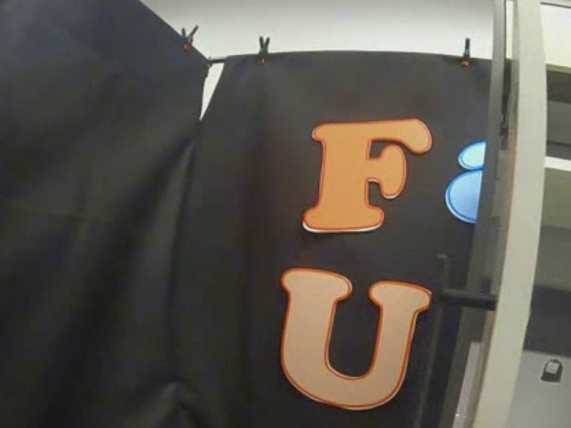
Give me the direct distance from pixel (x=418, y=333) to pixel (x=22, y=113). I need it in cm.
~88.7 cm

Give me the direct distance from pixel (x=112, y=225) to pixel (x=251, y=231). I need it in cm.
~33.1 cm

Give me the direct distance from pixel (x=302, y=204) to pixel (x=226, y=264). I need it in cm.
~23.2 cm

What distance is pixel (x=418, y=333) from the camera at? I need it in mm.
~801 mm

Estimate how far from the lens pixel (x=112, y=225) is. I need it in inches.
~32.9 in

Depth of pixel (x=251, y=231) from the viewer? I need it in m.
~1.029 m

